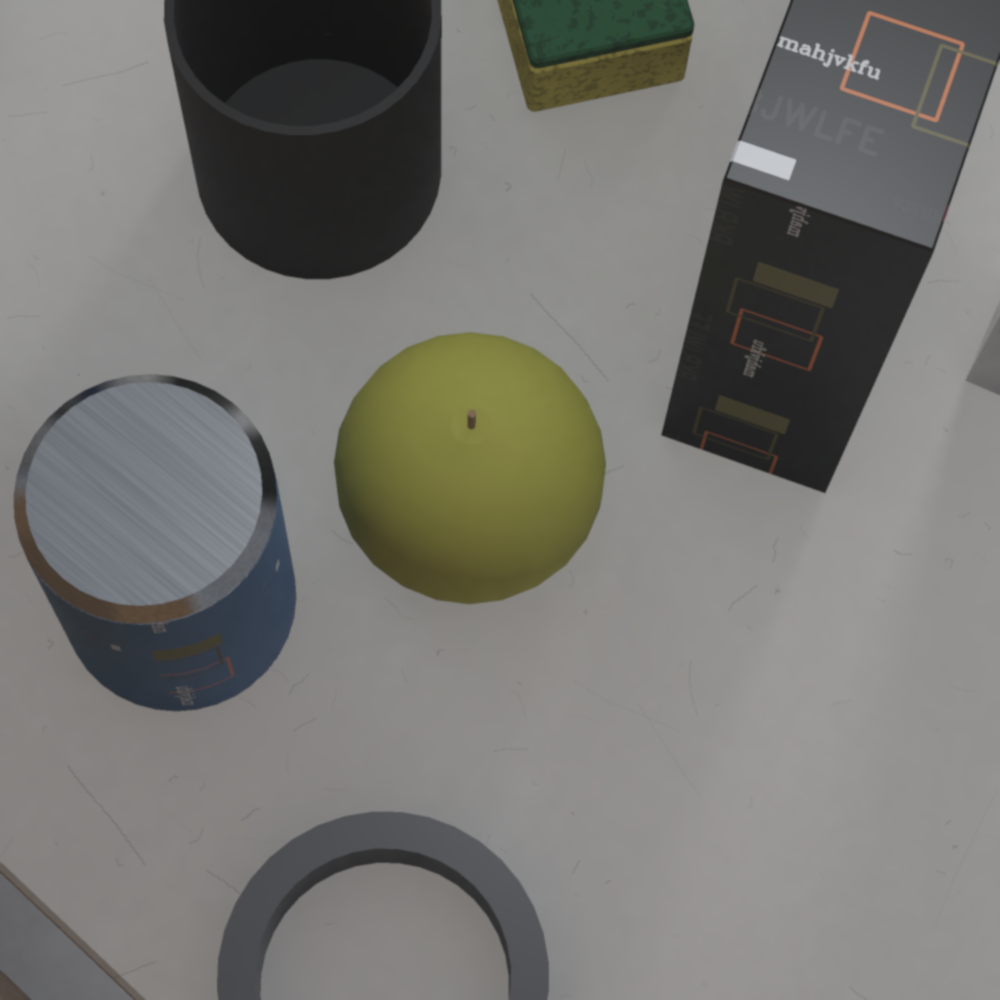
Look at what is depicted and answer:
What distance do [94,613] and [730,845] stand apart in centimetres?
21.9

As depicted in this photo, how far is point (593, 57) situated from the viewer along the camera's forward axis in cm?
84.9

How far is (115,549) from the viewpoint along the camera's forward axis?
0.709 metres

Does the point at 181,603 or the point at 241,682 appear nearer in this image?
the point at 181,603

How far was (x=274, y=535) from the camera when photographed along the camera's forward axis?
724mm

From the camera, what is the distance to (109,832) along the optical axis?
79.5 cm

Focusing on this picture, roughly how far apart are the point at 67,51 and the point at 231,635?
24.6 cm

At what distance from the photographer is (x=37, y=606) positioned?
817 millimetres

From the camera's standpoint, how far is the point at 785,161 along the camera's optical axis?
2.160 feet

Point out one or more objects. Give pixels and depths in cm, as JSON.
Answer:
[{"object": "can", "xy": [159, 540], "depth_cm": 71.0}]

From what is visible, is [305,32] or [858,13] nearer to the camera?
[858,13]

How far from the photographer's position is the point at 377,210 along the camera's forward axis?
81.8 cm

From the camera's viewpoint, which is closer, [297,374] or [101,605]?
[101,605]

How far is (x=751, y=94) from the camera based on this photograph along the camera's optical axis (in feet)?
2.890

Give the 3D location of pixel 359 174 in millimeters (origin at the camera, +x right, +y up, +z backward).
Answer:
(-43, 100, -787)

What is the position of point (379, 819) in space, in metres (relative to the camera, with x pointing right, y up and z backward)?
(-0.036, -0.097, -0.774)

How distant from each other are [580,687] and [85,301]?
0.210m

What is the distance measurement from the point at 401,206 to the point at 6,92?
151mm
